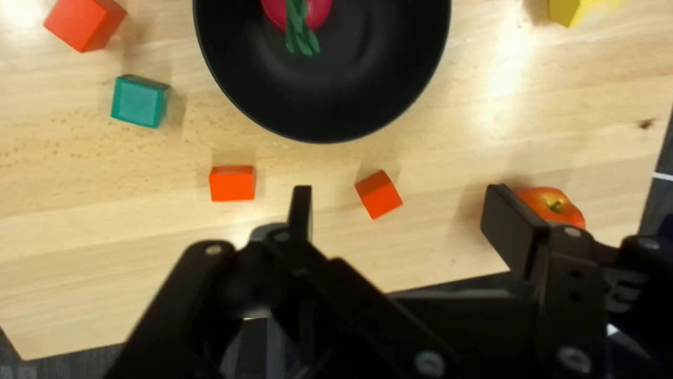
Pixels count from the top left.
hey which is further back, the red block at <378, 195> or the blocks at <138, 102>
the red block
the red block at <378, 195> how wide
3.2 cm
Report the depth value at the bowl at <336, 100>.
32.5 cm
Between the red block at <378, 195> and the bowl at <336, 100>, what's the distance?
9.4 cm
